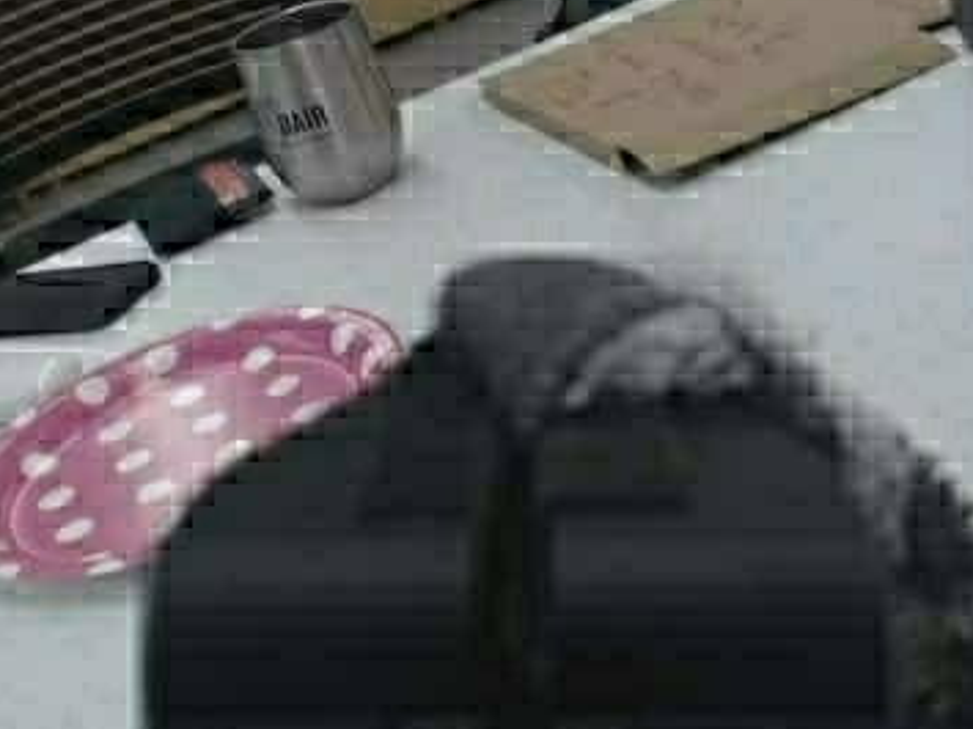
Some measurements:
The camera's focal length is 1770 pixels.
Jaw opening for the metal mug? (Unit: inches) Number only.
3.0

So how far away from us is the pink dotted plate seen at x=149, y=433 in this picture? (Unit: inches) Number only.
31.3

